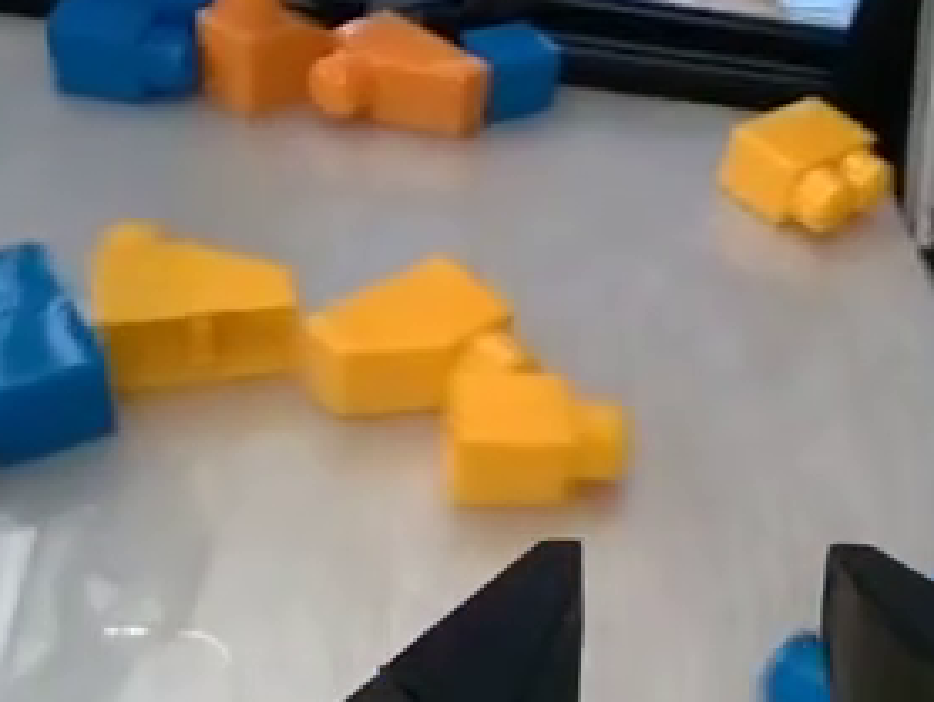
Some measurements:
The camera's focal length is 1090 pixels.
[request] Pulling a blind down over this picture from the top, which disappears first: the orange block at <401, 78> or the yellow block at <193, 303>?
[reply] the orange block
[request] If you spun the picture half a turn, which of the orange block at <401, 78> or the yellow block at <193, 303> would sit lower in the frame?
[reply] the orange block
[request] Which side of centre would the yellow block at <193, 303> appear on in a copy of this photo wrongly mirrored left-to-right once, left or right?
[reply] right
